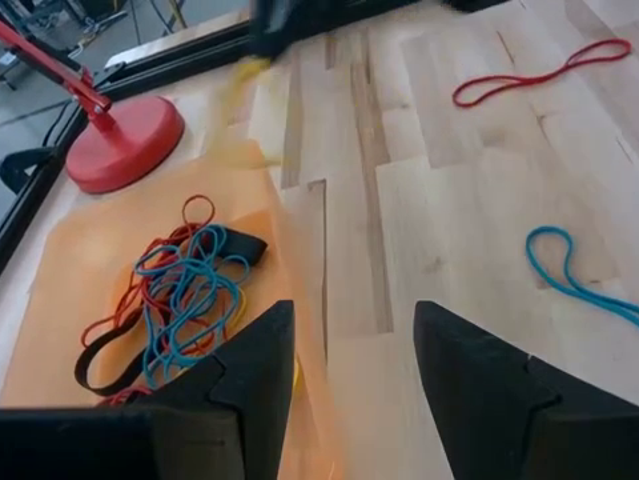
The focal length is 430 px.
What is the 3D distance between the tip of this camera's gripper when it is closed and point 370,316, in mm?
176

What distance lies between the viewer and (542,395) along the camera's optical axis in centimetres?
6.1

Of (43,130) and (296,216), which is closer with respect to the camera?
(296,216)

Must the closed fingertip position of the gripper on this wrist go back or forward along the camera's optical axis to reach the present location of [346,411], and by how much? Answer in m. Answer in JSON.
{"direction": "forward", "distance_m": 0.138}

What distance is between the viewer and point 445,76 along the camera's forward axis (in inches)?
16.31

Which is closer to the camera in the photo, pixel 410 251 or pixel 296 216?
pixel 410 251

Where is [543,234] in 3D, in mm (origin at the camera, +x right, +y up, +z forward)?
(145, 4, 278)

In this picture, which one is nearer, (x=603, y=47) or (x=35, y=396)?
(x=35, y=396)

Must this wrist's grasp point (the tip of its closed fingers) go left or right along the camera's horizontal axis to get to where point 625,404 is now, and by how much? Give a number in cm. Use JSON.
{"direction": "right", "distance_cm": 3.4}

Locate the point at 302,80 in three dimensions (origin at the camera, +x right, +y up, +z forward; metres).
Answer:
(-0.019, 0.182, 0.493)

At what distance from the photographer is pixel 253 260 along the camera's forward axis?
1.083ft

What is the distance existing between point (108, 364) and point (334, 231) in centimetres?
19.9

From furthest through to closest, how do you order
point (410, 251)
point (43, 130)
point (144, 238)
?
1. point (43, 130)
2. point (144, 238)
3. point (410, 251)

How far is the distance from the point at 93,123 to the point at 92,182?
0.274 feet

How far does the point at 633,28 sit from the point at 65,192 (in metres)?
0.602

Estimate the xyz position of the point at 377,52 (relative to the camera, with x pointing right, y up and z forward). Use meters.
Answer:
(0.064, 0.207, 0.479)

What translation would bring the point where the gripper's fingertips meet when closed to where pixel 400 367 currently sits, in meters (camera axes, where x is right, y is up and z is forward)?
(0.038, -0.055, 0.145)

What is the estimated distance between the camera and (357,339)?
27.4 cm

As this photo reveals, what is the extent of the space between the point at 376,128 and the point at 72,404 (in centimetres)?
33.3

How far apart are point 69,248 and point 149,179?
0.432 feet

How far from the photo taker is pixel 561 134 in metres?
0.325

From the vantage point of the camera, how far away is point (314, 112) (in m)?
0.446

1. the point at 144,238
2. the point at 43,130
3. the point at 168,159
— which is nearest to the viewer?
the point at 144,238

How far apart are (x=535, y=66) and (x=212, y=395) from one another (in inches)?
16.57

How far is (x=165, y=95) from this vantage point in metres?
0.586

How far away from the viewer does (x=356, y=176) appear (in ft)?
1.207

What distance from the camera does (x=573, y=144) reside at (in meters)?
0.315
